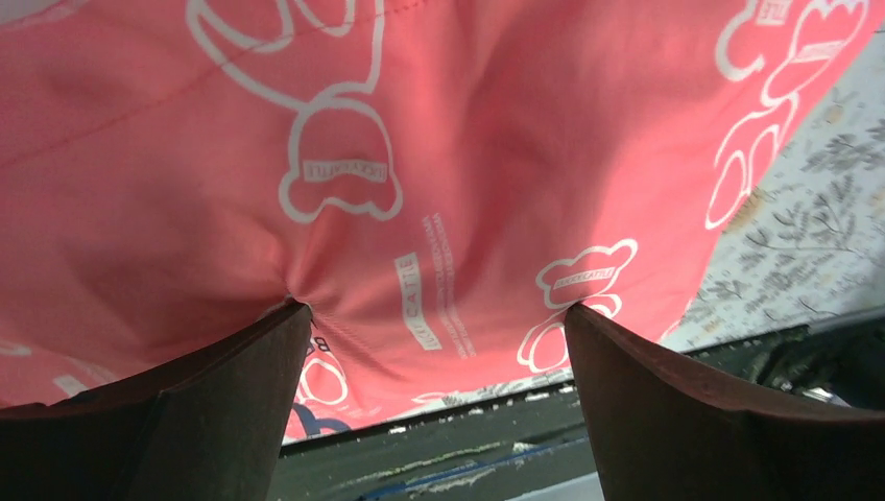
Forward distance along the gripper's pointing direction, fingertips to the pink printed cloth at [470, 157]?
1.7 centimetres
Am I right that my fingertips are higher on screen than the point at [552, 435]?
yes
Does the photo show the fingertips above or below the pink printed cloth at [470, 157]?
below
